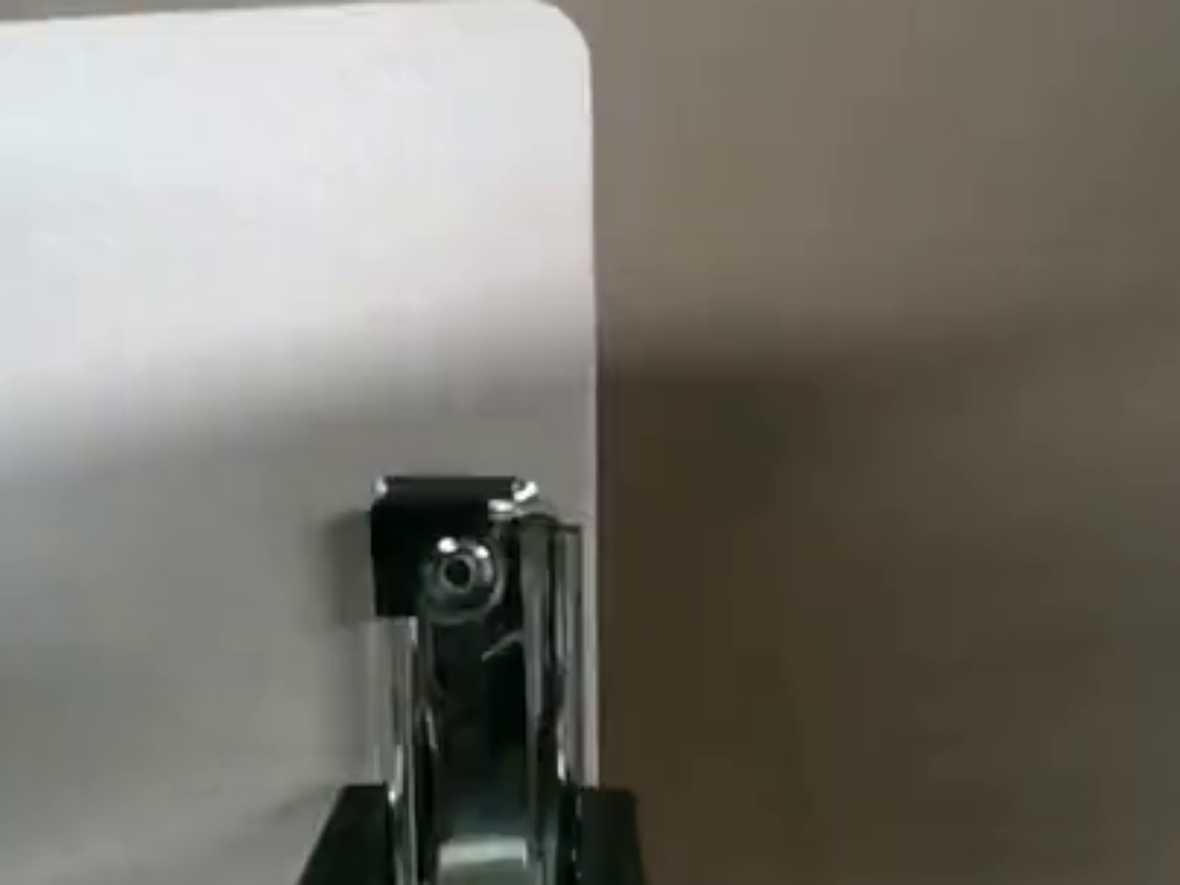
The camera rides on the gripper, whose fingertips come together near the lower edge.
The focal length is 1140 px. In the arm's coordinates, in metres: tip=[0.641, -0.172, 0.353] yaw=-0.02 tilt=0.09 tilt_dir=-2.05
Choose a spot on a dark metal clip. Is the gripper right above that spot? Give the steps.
Dark metal clip: at (465, 775)
Spot straight below the gripper: (491, 848)
Offset right in the picture ≈ -0.002 m
Offset up in the picture ≈ 0.014 m
Picture right, in the arm's axes = (cos(yaw), sin(yaw)) = (cos(-0.02), sin(-0.02)) = (1.000, -0.020)
Picture up, in the arm's axes = (-sin(yaw), cos(yaw)) = (0.020, 1.000)
Move = offset right × picture right + offset up × picture up = -0.002 × (1.000, -0.020) + 0.014 × (0.020, 1.000) = (-0.002, 0.014) m
Goal = tip + move = (0.641, -0.172) + (-0.002, 0.014) = (0.639, -0.158) m
Length of the move = √((-0.002)² + 0.014²) = 0.014 m
Lined up (within 0.02 m)? 0.014 < 0.02, so yes
